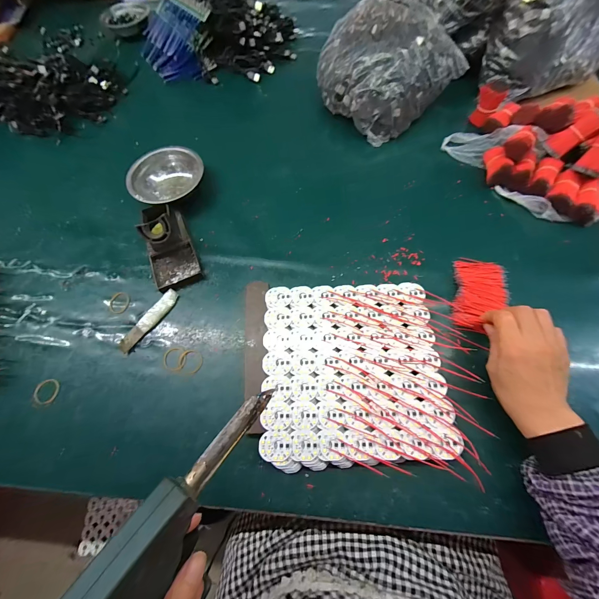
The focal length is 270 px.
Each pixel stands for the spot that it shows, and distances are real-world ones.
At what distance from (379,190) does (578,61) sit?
1.464 feet

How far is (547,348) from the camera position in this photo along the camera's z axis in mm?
288

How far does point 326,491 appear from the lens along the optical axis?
12.03 inches

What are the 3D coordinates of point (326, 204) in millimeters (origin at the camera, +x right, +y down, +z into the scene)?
(47, -165, 472)

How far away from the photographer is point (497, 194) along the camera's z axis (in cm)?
46.9

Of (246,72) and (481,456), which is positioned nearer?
(481,456)

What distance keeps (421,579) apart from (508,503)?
0.411 ft

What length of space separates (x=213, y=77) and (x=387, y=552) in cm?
89.4

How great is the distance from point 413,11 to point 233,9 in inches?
13.78

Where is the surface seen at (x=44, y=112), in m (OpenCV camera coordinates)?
(-0.518, -0.381, 0.552)

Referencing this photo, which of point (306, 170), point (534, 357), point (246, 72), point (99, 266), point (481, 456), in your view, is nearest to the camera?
point (534, 357)

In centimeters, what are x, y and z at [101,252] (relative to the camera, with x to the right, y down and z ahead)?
(-33.2, -7.9, 45.5)

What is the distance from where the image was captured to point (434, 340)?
1.146 ft

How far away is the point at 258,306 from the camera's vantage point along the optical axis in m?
0.38

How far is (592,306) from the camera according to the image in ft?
1.25

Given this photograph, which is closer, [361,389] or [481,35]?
[361,389]

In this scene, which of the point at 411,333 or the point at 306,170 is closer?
the point at 411,333

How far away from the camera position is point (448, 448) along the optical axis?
298 millimetres

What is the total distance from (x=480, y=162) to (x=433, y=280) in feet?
0.89

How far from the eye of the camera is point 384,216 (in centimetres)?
46.0

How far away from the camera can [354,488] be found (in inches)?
12.10

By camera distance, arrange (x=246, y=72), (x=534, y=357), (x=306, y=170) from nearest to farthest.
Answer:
(x=534, y=357)
(x=306, y=170)
(x=246, y=72)

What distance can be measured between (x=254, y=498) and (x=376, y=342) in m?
0.23
